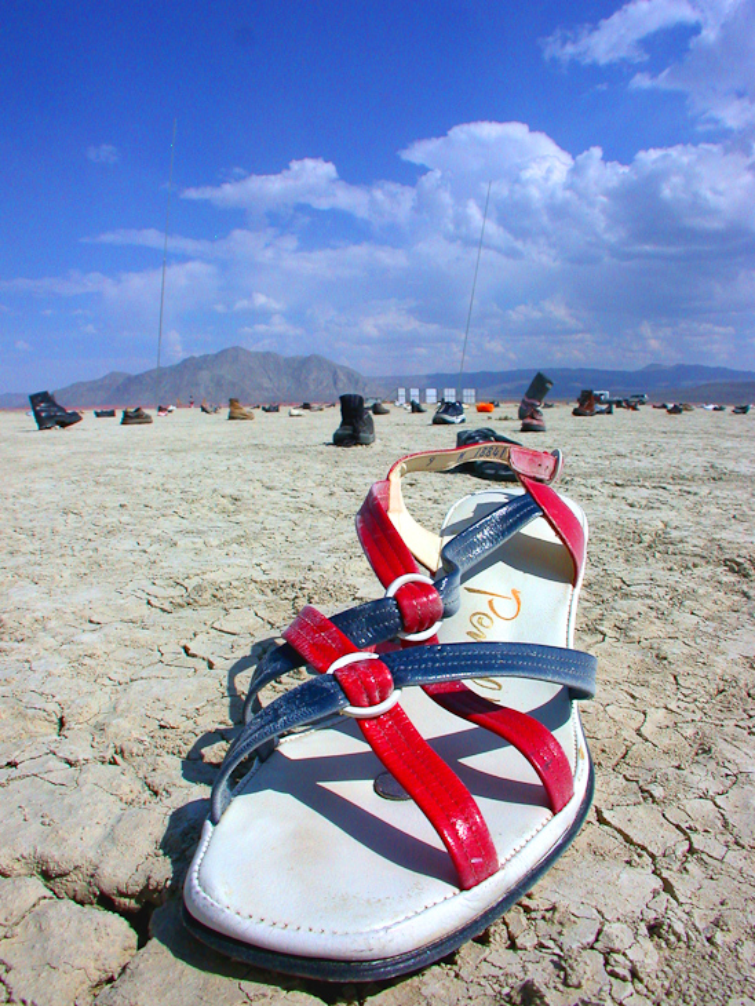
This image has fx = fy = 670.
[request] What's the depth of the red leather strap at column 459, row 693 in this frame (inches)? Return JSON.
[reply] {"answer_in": 8.0}
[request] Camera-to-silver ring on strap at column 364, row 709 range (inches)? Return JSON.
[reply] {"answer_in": 6.8}
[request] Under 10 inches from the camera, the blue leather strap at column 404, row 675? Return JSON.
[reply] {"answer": true}
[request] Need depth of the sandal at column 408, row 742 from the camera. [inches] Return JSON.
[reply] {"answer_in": 6.9}
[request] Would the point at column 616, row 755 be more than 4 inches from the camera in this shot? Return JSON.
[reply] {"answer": true}
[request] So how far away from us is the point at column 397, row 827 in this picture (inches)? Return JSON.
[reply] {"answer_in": 6.9}
